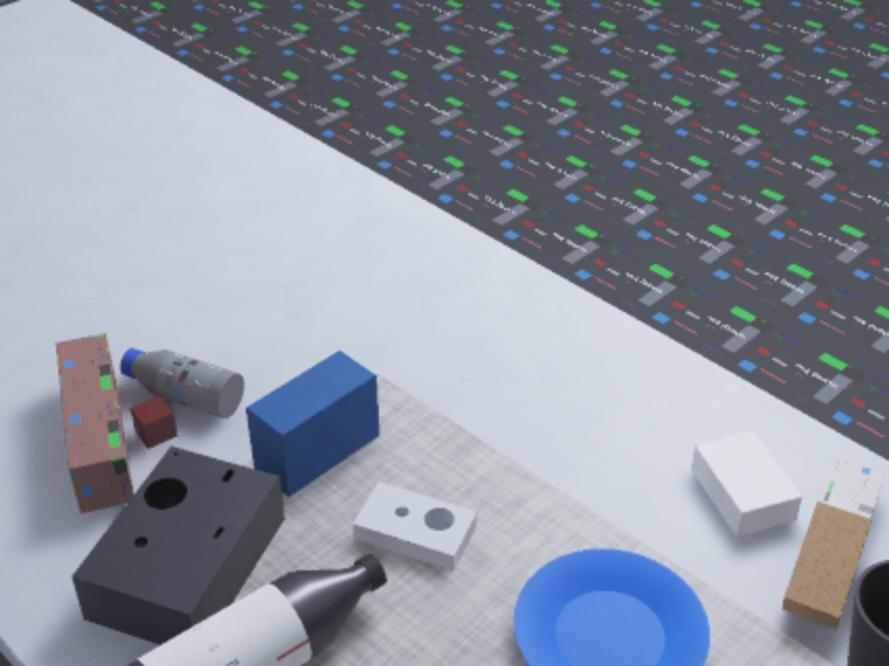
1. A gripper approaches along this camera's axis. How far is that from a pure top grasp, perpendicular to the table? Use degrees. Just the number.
50
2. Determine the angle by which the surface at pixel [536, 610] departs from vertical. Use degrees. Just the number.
67
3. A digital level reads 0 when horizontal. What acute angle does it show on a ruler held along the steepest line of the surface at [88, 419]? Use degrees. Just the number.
0
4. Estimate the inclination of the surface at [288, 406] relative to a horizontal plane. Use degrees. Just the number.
0
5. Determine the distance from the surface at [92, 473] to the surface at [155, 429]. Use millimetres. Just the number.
97
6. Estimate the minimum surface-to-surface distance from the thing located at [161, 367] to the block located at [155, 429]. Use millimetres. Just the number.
12
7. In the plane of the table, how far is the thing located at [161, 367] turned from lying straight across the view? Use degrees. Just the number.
25
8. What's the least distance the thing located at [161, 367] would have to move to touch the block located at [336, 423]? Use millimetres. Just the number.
69
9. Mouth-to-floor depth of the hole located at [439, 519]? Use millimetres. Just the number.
17
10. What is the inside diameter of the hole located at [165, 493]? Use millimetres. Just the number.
38
